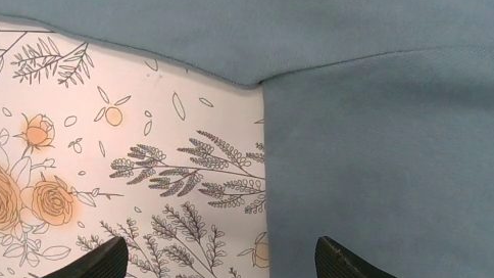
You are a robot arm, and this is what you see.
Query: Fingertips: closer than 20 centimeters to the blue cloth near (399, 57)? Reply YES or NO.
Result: YES
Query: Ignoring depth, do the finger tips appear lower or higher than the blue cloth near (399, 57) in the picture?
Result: lower
